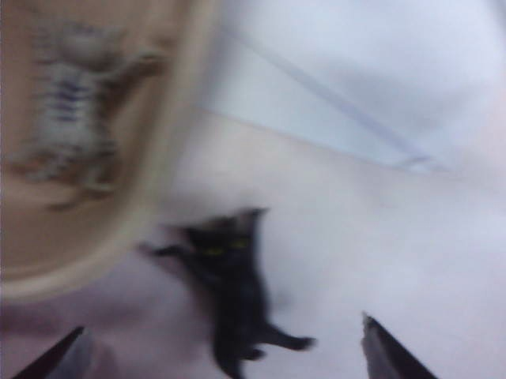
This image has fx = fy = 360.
Gripper needs to face the striped doll located at (x=74, y=118). What's the shift across and up/down? Reply in plain English. I'd say 5.0 cm left and 4.4 cm up.
how much further forward from the gripper tips to the black doll located at (x=229, y=277)
Reply in plain English. 3.2 cm ahead.
How much more forward travel do the fingers need to be level with the striped doll located at (x=74, y=118)? Reply in plain English. 4.7 cm in the pointing direction.
